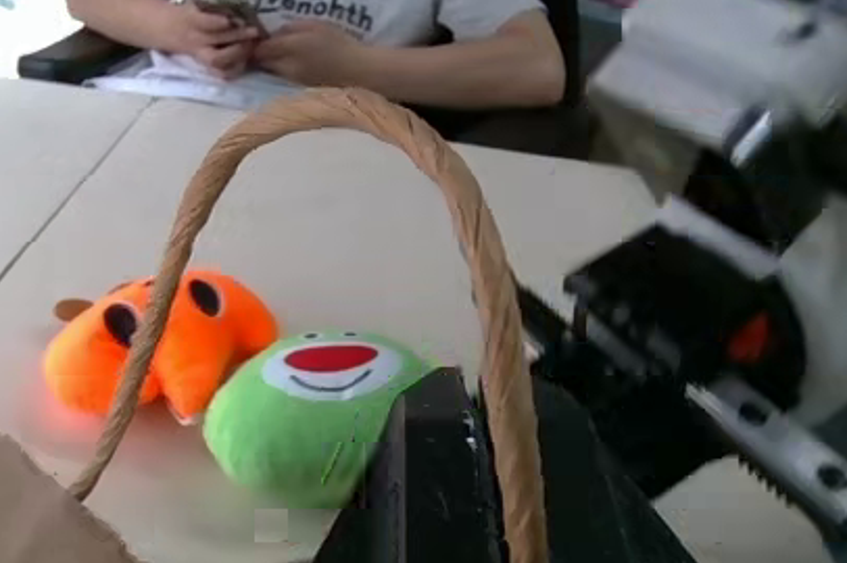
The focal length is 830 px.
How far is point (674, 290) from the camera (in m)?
0.188
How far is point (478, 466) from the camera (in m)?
0.070
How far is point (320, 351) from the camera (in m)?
0.331
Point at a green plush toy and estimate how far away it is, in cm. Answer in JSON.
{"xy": [293, 426], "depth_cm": 30.6}
